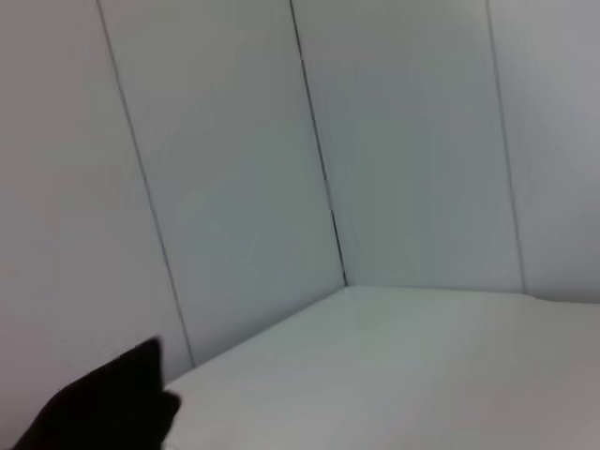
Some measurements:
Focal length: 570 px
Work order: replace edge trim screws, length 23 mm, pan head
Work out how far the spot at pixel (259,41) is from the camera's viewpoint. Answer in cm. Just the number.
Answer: 107.3
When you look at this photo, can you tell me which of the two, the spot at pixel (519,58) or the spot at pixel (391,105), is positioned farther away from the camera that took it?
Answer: spot at pixel (391,105)
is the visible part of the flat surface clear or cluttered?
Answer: clear
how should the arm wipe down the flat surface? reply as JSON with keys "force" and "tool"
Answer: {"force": "light", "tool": "soft cloth"}
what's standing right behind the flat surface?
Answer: white upright panels
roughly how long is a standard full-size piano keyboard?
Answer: A full 88-key piano keyboard is about 1.2 m long.
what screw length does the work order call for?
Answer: 23 mm
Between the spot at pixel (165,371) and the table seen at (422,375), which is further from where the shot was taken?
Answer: spot at pixel (165,371)
